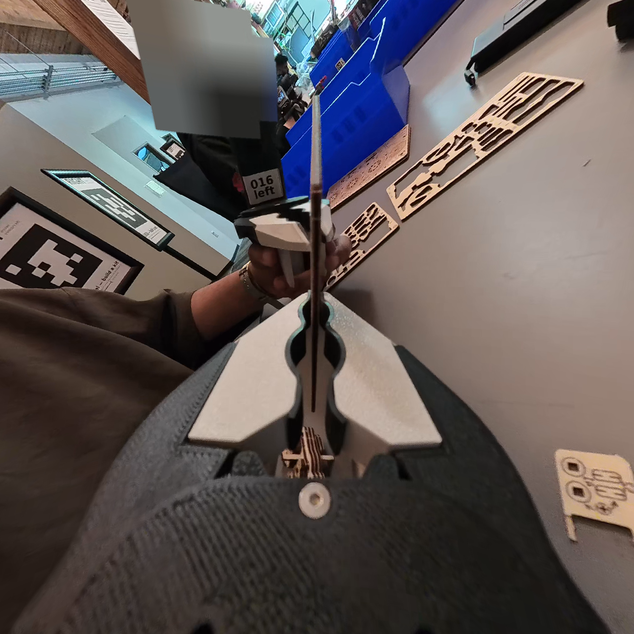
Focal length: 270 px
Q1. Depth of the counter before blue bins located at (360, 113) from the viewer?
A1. ~39.8 centimeters

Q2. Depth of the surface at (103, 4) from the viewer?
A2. ~136.8 centimeters

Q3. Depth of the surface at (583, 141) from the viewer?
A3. ~18.8 centimeters

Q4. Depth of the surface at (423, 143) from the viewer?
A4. ~35.4 centimeters

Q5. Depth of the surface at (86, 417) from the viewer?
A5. ~27.7 centimeters

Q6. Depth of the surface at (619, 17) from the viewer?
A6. ~19.7 centimeters

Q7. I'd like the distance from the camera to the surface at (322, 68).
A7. ~125.1 centimeters

